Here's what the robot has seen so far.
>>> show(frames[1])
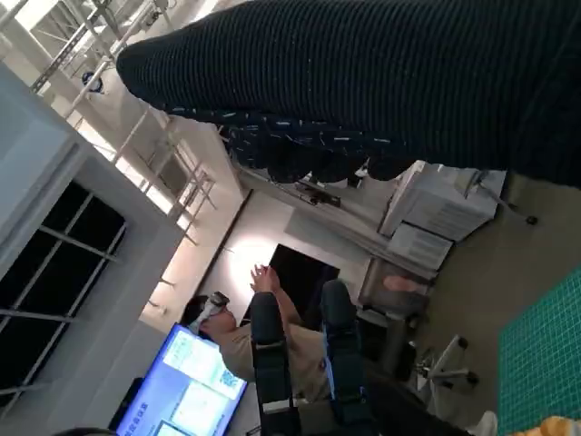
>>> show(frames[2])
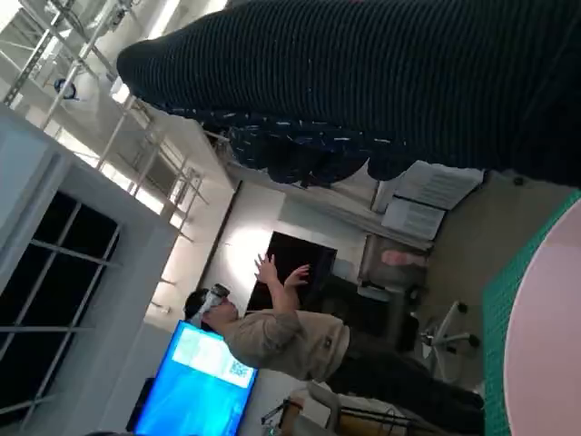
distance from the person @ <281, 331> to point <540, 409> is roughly 1.14 m
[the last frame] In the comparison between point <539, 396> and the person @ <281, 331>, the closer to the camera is point <539, 396>.
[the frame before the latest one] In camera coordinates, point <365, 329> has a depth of 2.82 m.
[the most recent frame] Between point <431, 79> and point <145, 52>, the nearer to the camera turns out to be point <431, 79>.
